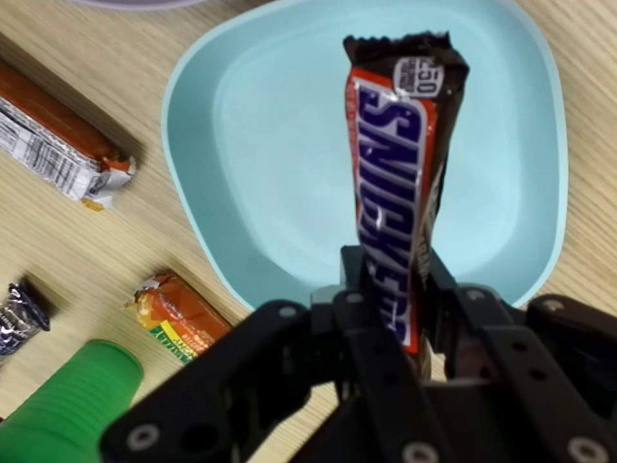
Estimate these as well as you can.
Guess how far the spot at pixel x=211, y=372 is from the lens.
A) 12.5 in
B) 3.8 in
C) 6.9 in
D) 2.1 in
B
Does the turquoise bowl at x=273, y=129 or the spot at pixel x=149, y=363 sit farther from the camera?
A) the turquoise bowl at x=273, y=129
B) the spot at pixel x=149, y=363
B
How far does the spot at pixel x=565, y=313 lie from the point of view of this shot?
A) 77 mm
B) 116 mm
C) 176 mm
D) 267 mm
B
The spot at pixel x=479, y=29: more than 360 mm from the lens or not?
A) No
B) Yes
A
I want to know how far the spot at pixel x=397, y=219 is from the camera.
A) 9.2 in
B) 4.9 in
B
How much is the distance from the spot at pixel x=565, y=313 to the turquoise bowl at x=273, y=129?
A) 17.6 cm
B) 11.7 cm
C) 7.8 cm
A
